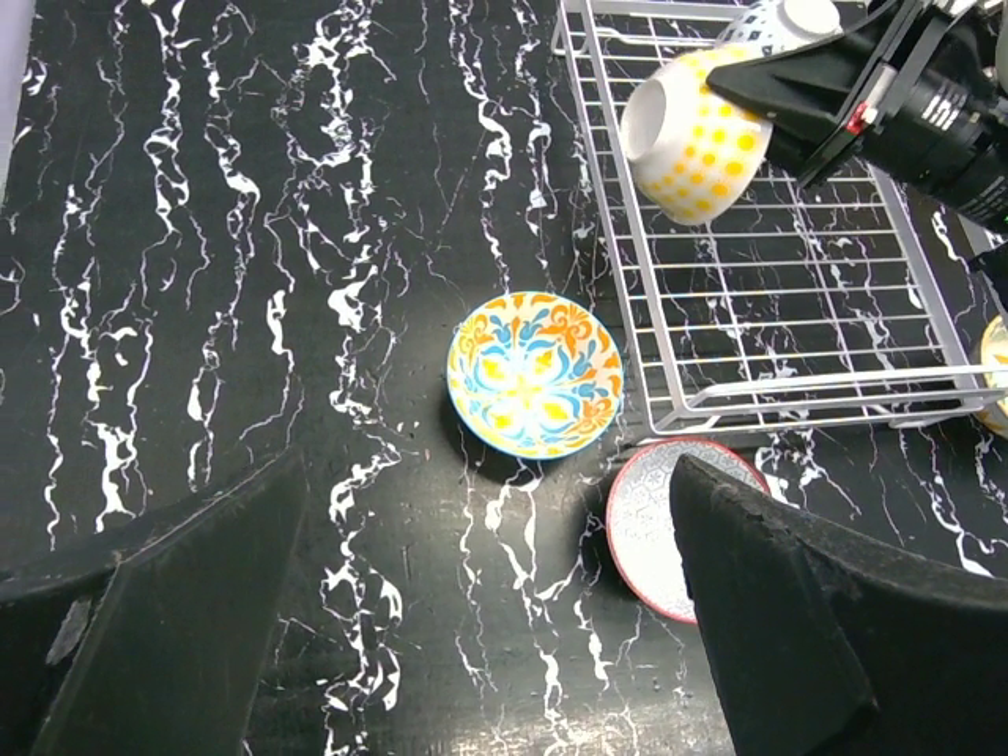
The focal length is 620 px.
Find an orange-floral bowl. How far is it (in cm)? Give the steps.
Pixel: (533, 363)
Opposite edges: (448, 375), (622, 375)
Size in pixels = 622 - 448 = 174 px
True size: about 12.0 cm
Distance = focal length * true size / size in pixels = 620 * 12.0 / 174 = 42.8 cm
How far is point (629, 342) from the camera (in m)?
0.45
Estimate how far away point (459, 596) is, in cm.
41.5
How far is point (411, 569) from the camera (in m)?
0.42
